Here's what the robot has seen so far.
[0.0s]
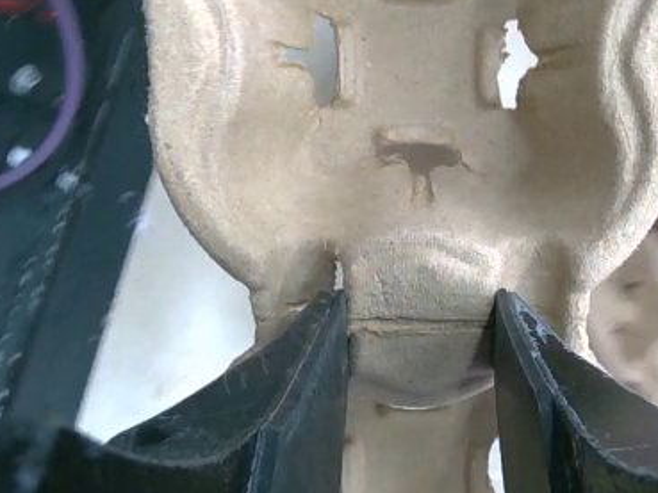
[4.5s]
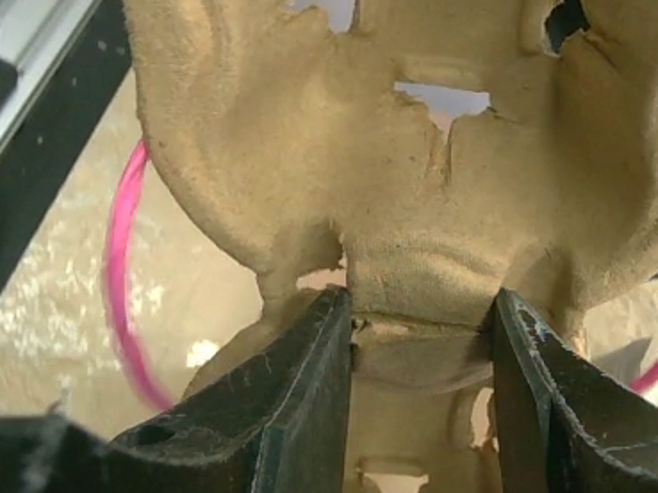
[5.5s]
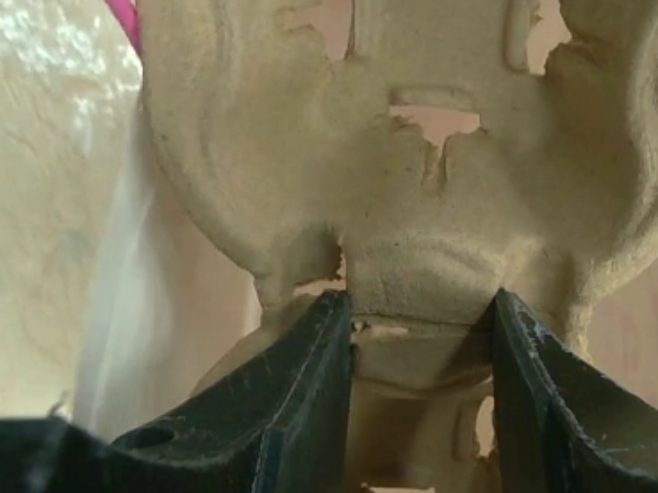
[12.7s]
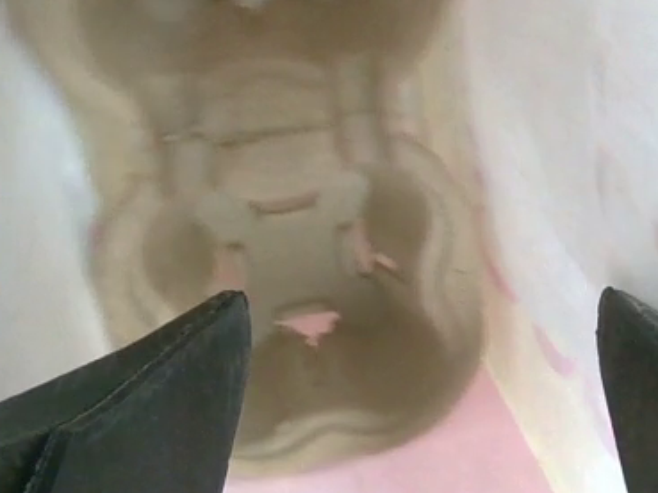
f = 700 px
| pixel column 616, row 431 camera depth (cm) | 13 |
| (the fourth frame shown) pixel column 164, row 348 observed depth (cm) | 11 |
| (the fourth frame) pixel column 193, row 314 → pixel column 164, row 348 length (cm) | 2 |
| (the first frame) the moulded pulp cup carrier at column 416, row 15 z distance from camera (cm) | 16 |
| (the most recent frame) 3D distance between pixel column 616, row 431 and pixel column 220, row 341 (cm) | 8 |
